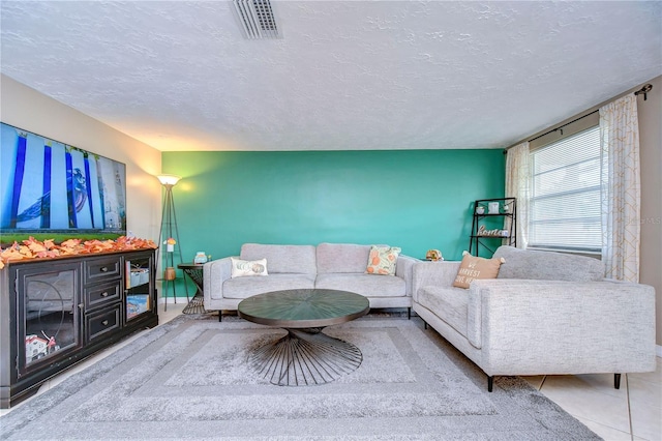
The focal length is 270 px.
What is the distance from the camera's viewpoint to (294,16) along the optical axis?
150cm

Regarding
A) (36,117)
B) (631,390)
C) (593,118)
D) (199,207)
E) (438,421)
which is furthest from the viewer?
(199,207)

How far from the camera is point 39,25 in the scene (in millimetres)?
1547

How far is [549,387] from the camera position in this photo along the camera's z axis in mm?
1750

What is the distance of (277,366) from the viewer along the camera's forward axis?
78.1 inches

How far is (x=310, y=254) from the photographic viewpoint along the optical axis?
3717 millimetres

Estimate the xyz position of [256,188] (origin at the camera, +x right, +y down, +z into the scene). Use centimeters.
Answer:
(-113, -48, 407)

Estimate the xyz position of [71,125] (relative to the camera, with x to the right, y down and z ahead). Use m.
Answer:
(-2.49, -0.91, 2.59)

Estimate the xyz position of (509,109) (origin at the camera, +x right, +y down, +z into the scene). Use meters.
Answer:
(1.78, -1.11, 2.69)

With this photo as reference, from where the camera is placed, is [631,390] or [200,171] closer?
[631,390]

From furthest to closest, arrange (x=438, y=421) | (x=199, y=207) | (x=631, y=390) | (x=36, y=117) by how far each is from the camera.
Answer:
(x=199, y=207), (x=36, y=117), (x=631, y=390), (x=438, y=421)

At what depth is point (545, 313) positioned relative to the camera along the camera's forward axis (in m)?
1.58

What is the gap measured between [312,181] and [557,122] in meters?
3.08

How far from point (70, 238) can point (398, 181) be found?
3.88m

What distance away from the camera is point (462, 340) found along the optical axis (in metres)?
1.88

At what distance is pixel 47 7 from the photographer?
143cm

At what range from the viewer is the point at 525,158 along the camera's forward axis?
361 cm

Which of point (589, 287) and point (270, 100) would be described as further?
point (270, 100)

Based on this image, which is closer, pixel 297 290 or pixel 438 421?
pixel 438 421

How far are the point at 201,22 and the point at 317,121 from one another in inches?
61.4

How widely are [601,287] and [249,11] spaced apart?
253 cm

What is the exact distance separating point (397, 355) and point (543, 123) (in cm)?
306

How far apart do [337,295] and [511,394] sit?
4.38 ft
